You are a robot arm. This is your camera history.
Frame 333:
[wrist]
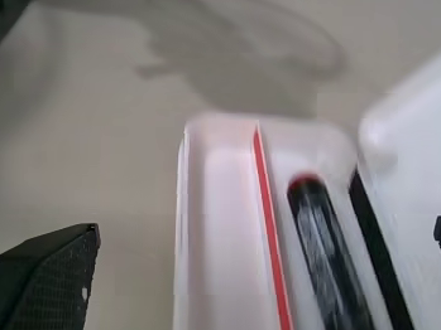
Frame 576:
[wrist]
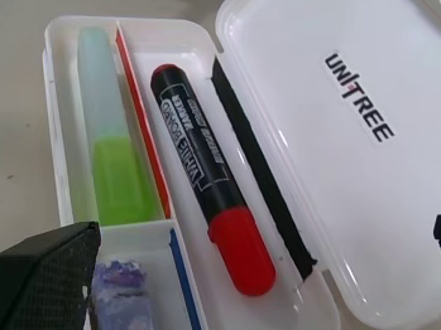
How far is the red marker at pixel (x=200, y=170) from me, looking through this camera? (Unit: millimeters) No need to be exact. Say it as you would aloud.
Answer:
Two hundred ten millimetres.
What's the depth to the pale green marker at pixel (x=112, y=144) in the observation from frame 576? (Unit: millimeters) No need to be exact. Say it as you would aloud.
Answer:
Two hundred fourteen millimetres.
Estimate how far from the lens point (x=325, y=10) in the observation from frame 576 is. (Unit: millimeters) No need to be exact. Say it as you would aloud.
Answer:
Two hundred thirty millimetres.
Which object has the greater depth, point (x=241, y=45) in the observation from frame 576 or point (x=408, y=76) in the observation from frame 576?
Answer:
Point (x=241, y=45) in the observation from frame 576.
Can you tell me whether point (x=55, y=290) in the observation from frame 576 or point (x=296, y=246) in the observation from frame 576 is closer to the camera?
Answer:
Point (x=55, y=290) in the observation from frame 576.
